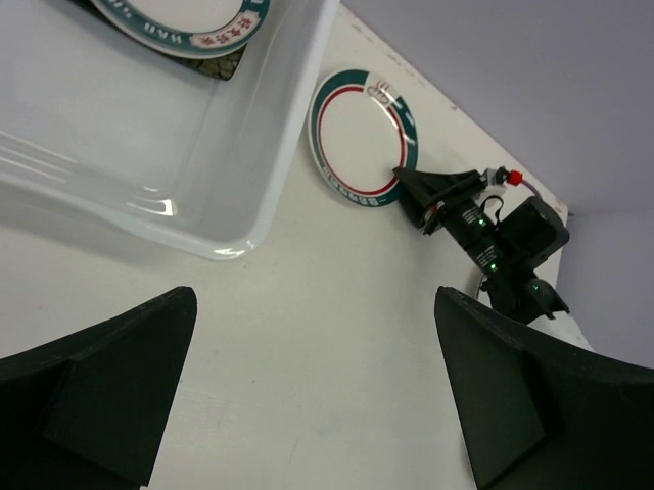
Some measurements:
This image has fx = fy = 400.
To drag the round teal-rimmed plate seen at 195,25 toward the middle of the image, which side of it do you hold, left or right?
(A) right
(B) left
A
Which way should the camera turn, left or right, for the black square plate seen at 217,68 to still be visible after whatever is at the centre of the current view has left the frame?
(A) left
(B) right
A
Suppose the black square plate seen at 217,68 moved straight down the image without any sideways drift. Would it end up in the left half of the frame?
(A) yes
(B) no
A
